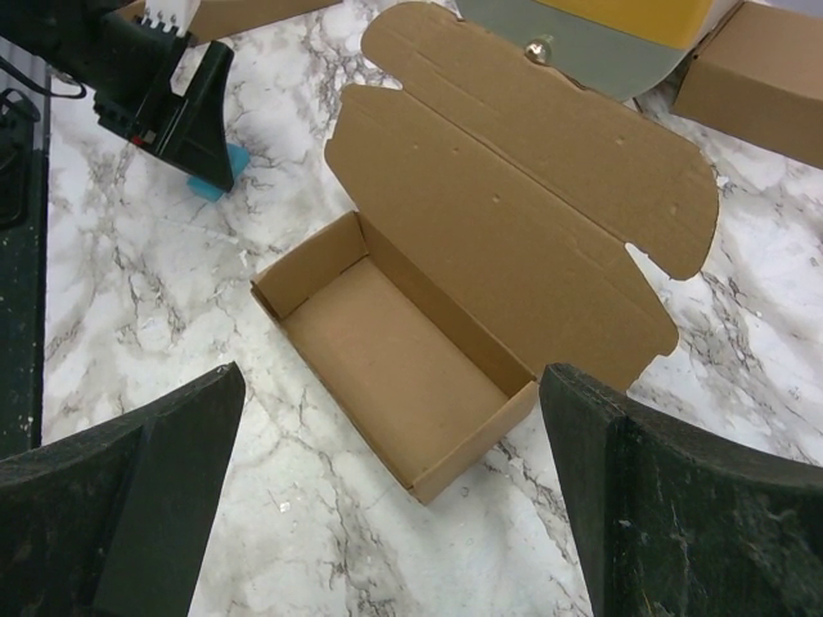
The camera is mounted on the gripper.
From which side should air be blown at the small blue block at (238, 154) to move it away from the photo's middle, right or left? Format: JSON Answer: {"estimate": "right"}
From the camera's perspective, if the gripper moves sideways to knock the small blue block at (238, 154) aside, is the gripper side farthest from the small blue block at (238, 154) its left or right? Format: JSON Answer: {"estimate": "right"}
